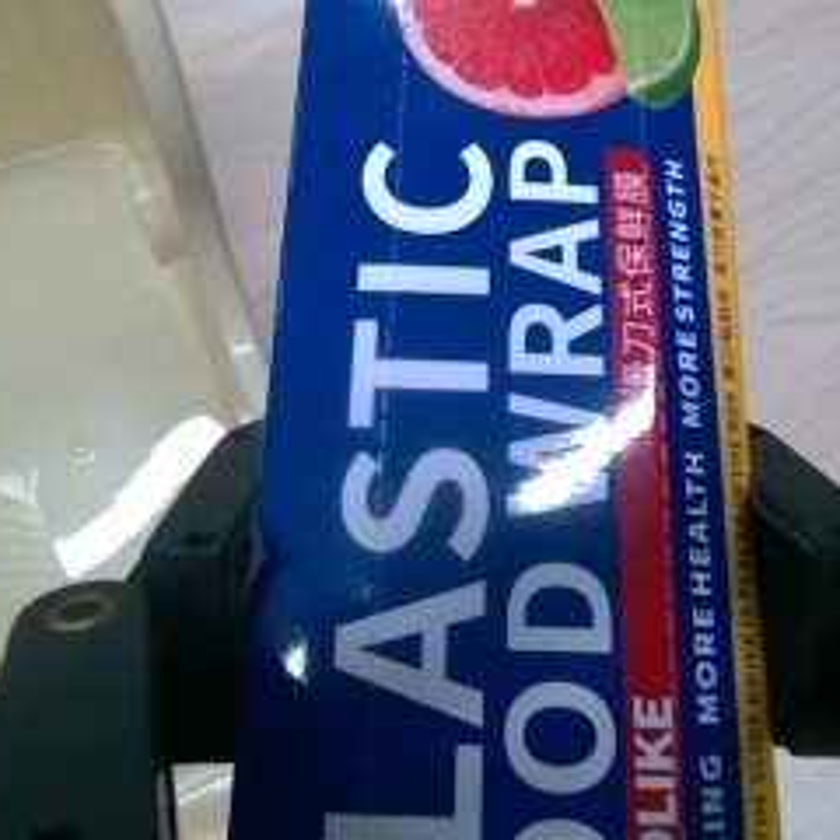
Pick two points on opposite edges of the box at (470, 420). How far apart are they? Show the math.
Real size ≈ 5.4 cm
Edge pixels: (267, 420), (747, 420)
Size in pixels = 747 − 267 = 480 px
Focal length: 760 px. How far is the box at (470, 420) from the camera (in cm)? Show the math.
Distance = focal length × real size / size in pixels = 760 × 5.4 / 480 = 8.6 cm
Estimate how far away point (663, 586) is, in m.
0.080
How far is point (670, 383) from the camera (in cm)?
8.6
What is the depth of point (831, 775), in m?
0.380
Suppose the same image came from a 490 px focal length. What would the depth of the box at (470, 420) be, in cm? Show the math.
Distance = focal length × real size / size in pixels = 490 × 5.4 / 480 = 5.5 cm
